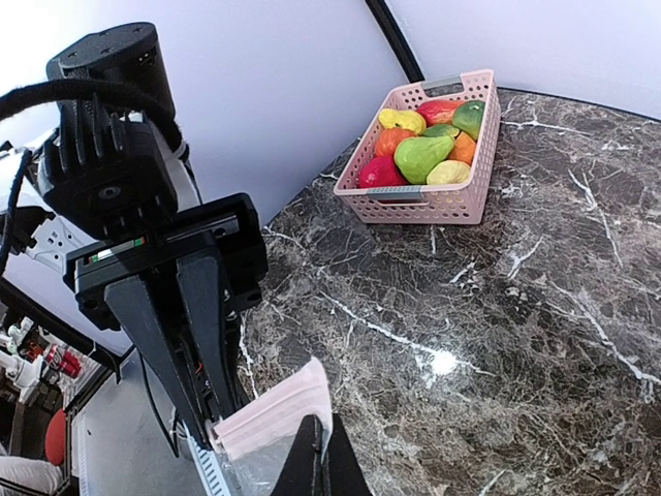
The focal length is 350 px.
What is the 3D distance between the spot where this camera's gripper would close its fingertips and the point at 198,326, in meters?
0.068

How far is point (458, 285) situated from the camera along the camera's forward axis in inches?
15.75

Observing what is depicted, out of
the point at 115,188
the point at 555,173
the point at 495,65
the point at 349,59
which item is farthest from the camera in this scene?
the point at 349,59

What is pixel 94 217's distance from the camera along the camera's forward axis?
0.097 m

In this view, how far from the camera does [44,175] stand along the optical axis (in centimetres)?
7.1

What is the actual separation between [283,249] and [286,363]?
0.231 meters

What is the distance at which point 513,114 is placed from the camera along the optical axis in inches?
20.72

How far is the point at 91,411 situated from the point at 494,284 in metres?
0.875

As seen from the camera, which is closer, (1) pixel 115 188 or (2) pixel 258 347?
(1) pixel 115 188

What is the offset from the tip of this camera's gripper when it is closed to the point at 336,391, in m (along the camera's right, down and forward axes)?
(0.018, 0.118, 0.307)

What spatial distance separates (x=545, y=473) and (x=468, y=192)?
12.35 inches

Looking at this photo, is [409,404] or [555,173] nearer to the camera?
[409,404]

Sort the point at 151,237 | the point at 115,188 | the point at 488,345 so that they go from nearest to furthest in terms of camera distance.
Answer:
the point at 115,188, the point at 151,237, the point at 488,345

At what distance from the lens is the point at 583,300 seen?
29.7 cm

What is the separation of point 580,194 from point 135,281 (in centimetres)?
47.9

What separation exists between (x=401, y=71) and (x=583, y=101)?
459 millimetres

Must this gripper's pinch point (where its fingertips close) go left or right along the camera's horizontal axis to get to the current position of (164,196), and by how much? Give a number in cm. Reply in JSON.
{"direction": "left", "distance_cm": 5.0}

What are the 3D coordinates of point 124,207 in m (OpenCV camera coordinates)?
(-0.062, -0.013, 0.100)

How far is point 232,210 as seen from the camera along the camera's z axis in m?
0.167

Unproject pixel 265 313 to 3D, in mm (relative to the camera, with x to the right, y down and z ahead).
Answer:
(-88, 103, 556)

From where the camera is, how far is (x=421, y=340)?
15.07 inches

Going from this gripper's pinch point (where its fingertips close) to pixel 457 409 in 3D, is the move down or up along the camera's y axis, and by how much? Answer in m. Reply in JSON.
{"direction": "down", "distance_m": 0.108}

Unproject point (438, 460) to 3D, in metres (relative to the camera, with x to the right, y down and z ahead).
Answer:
(0.113, 0.203, 0.287)

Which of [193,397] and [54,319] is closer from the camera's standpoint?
[193,397]

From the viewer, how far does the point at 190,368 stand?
0.134 m

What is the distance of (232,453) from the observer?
119mm

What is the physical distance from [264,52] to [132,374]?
726 millimetres
